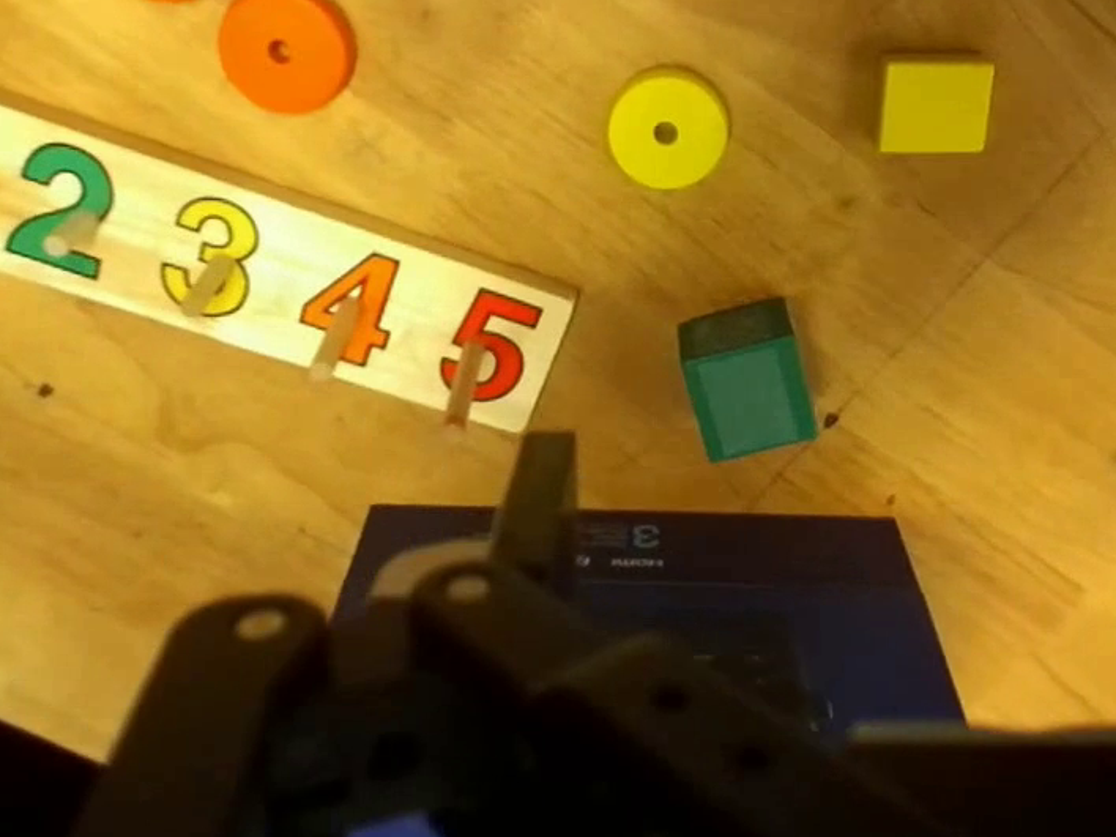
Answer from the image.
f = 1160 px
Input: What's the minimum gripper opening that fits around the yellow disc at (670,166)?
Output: around 0.036 m
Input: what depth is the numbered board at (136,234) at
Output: around 0.358 m
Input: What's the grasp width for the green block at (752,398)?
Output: around 0.038 m
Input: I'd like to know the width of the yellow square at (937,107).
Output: around 0.033 m
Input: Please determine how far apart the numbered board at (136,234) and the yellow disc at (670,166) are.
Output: around 0.167 m
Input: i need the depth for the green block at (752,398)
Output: around 0.369 m
